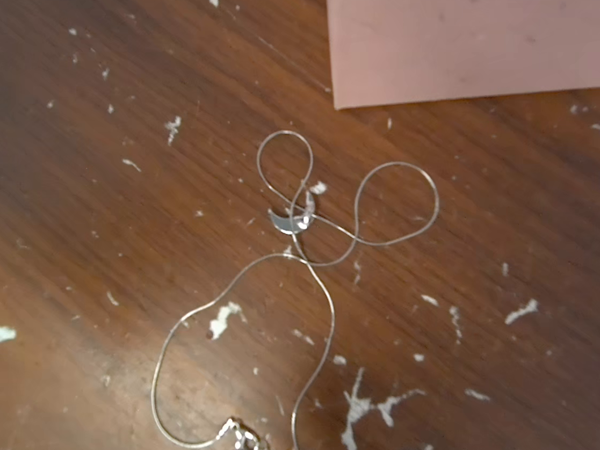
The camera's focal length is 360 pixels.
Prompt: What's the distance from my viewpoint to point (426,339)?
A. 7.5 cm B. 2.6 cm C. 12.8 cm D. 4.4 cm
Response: C

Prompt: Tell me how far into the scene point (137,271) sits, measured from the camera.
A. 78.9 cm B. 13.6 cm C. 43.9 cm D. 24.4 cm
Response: B

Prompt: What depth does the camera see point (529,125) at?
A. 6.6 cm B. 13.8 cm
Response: B

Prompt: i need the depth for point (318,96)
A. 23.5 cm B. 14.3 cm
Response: B

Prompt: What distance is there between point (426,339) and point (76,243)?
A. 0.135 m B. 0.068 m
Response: A

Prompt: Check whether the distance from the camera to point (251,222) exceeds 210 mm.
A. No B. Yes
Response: A

